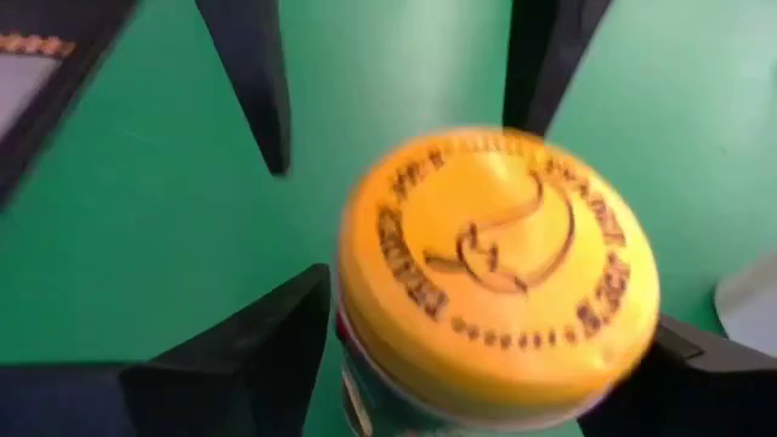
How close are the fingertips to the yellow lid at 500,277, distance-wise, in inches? 2 inches
